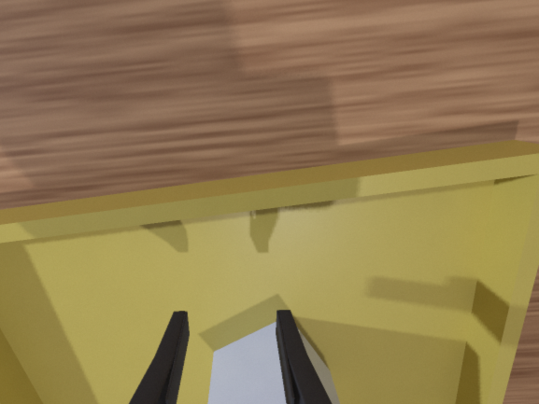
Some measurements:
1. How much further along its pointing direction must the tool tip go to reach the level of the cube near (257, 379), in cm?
Approximately 0.9 centimeters.
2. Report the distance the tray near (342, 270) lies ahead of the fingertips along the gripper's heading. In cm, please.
Estimated 3.6 centimeters.
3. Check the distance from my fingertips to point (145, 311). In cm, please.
I'd put it at 6.7 centimeters.
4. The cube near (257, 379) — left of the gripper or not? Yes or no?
no
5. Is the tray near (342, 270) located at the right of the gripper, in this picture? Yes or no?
yes
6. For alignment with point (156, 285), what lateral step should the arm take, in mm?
Probably 39 millimeters to the left.
